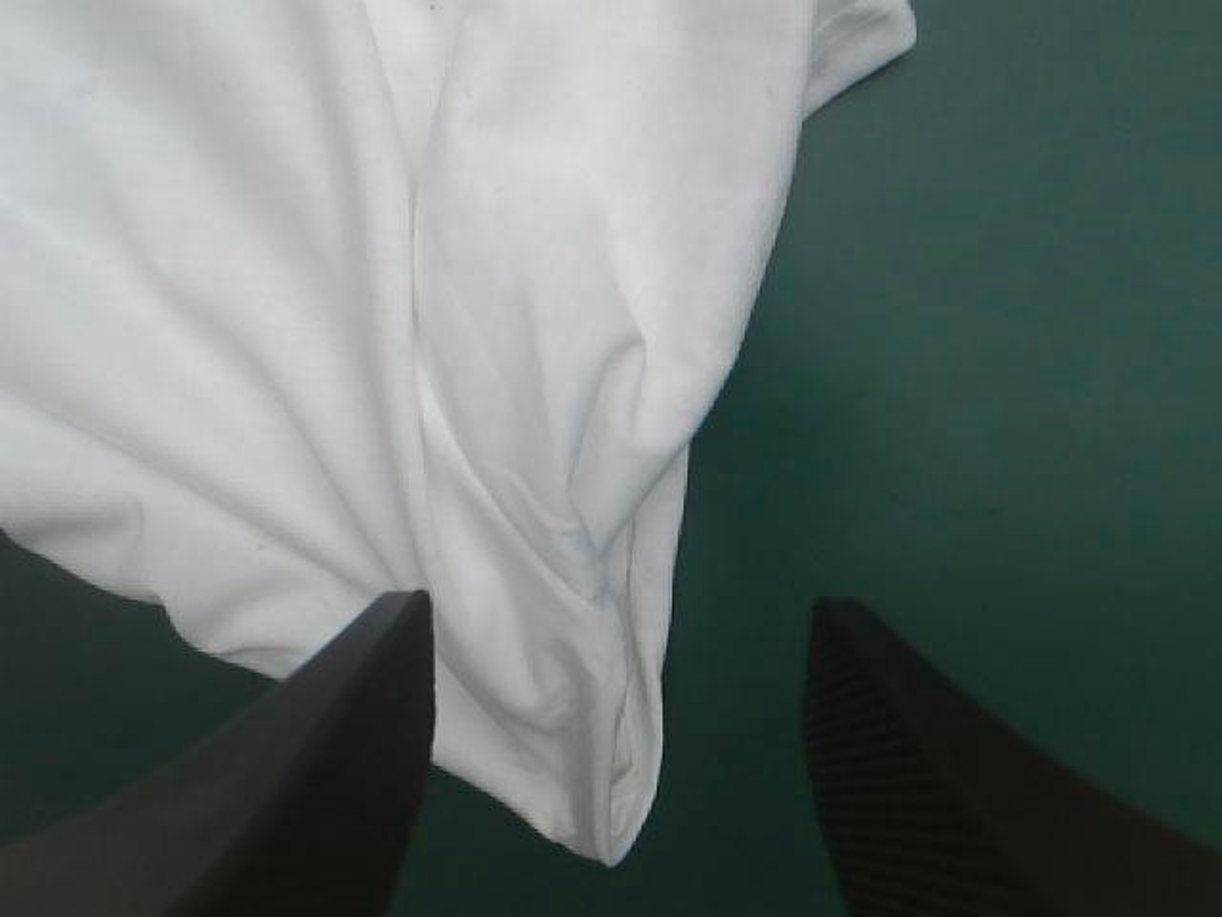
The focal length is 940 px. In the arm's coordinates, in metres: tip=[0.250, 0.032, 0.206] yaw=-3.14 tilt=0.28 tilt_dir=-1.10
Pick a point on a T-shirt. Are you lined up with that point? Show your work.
T-shirt: at (552, 574)
Where the gripper would land: (674, 487)
Offset right in the image ≈ -0.025 m
Offset up in the image ≈ -0.015 m
Image right, in the arm's axes = (cos(yaw), sin(yaw)) = (cos(-3.14), sin(-3.14)) = (-1.000, -0.002)
Image up, in the arm's axes = (-sin(yaw), cos(yaw)) = (0.002, -1.000)
Move = offset right × image right + offset up × image up = -0.025 × (-1.000, -0.002) + (-0.015) × (0.002, -1.000) = (0.025, 0.015) m
Target = tip + move = (0.250, 0.032) + (0.025, 0.015) = (0.275, 0.047) m
Distance to move = √(0.025² + 0.015²) = 0.029 m
Lined up (within 0.02 m)? 0.029 ≥ 0.02, so no
